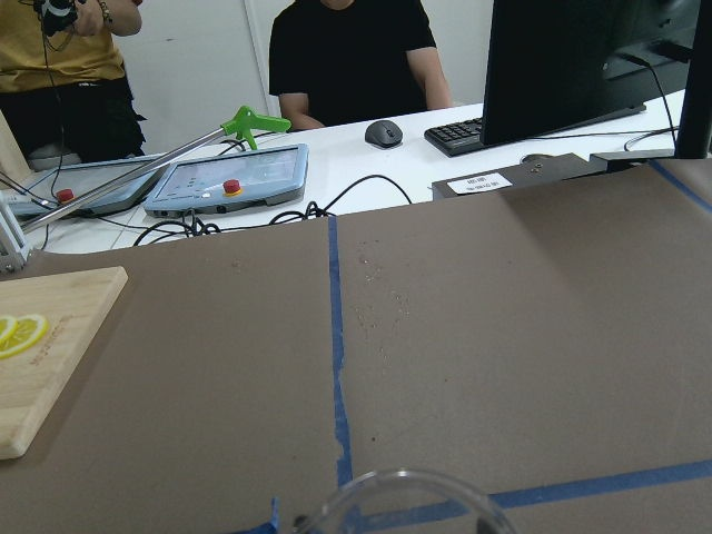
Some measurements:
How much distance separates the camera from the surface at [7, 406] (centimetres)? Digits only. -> 39.9
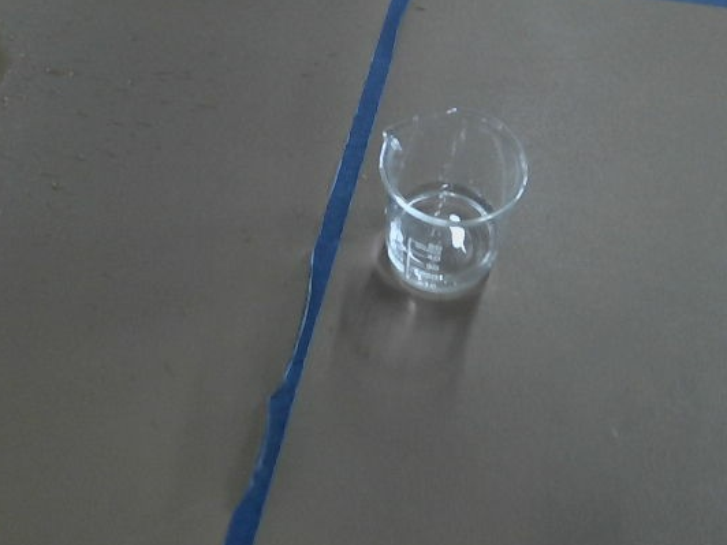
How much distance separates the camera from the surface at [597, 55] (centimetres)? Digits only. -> 31.4
